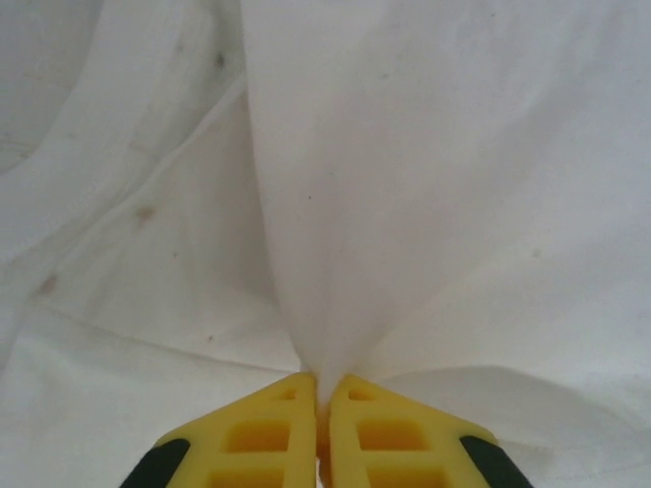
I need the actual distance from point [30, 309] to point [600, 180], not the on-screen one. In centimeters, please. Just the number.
19.6
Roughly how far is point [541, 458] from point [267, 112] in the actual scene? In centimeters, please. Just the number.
15.1
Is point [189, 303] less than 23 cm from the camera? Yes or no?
yes
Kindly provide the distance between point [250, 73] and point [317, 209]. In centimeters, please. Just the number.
4.9
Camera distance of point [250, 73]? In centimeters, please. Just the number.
12.9
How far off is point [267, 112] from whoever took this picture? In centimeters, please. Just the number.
13.0
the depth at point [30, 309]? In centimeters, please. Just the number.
12.7
